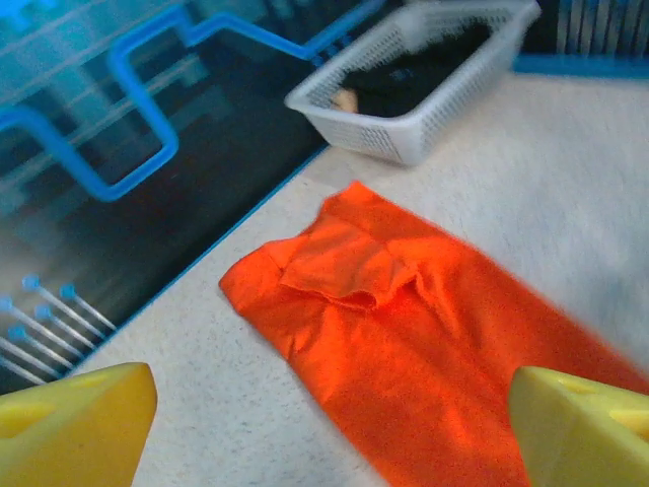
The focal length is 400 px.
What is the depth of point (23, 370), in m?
0.52
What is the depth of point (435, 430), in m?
0.33
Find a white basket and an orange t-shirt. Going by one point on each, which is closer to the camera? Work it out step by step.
White basket: pixel (402, 139), depth ~ 52.6 cm
Orange t-shirt: pixel (404, 330), depth ~ 40.0 cm
Depths: 40.0 < 52.6
Answer: orange t-shirt
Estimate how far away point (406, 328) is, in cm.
40.2
